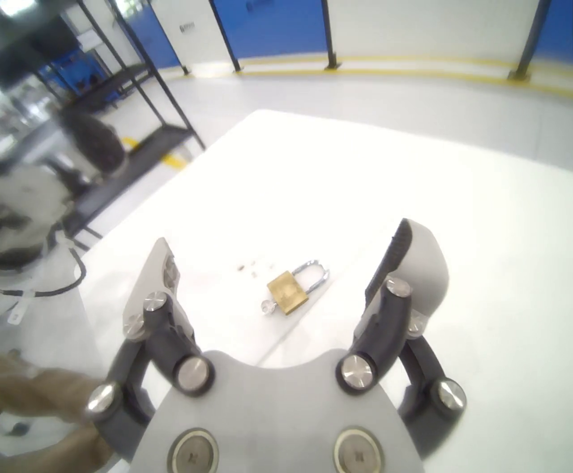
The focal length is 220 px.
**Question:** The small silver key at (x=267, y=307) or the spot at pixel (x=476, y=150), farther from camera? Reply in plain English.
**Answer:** The spot at pixel (x=476, y=150) is farther.

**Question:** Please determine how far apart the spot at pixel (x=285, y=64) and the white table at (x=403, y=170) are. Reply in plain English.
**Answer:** Close to 2692 millimeters.

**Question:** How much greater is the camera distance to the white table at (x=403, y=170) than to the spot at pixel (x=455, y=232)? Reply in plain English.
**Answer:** 77 millimeters more distance.

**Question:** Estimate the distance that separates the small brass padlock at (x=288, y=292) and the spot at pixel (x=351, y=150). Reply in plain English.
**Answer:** Around 283 millimeters, point to point.

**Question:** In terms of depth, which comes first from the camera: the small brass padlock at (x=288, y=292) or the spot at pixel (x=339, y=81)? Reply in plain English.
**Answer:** The small brass padlock at (x=288, y=292) is closest.

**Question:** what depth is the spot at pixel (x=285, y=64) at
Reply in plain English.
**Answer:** 2377 millimeters.

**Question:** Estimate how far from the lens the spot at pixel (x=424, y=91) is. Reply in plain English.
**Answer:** That's 1432 millimeters.

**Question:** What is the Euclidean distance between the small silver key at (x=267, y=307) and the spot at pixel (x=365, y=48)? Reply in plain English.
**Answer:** ~2382 millimeters

